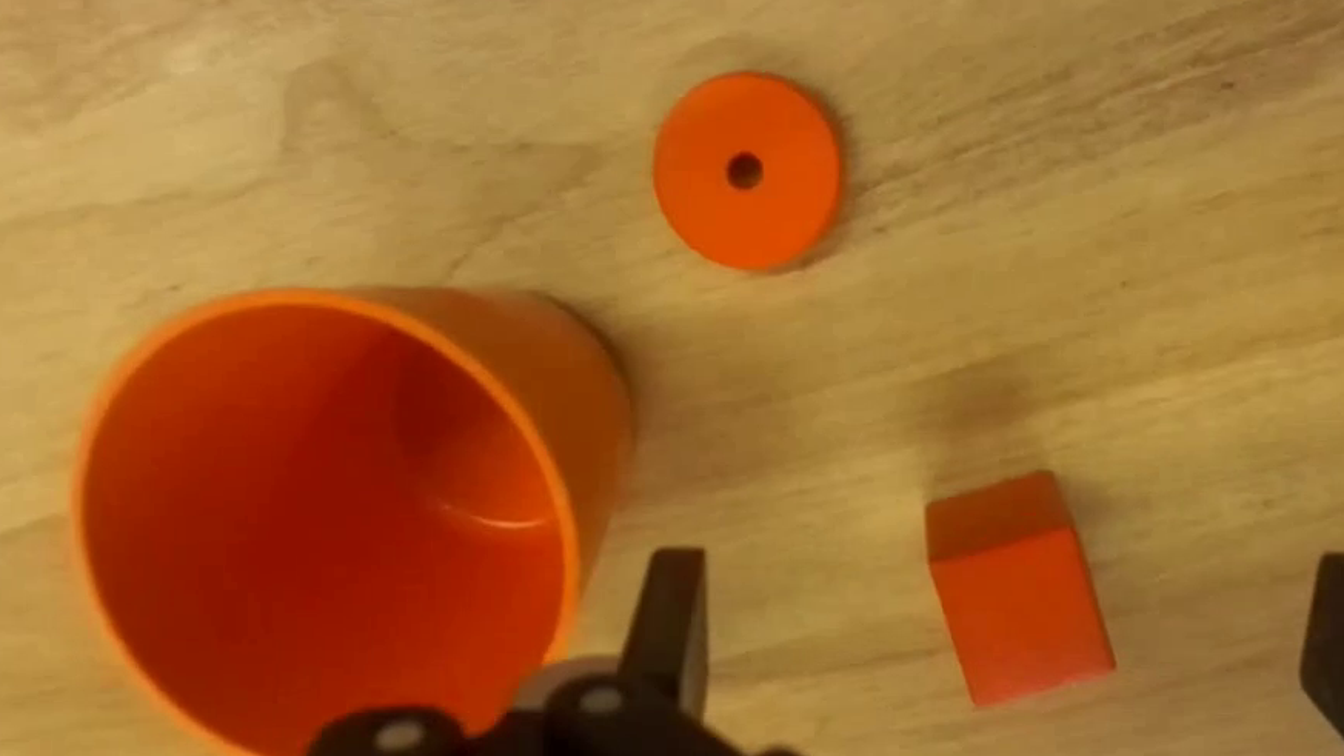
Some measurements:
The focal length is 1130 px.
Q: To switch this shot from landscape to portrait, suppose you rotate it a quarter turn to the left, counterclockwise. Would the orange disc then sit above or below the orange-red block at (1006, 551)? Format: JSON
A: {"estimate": "below"}
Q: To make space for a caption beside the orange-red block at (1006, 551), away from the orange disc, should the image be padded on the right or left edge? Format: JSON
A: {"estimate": "right"}
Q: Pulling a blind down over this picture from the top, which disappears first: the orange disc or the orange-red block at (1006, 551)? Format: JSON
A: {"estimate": "the orange disc"}
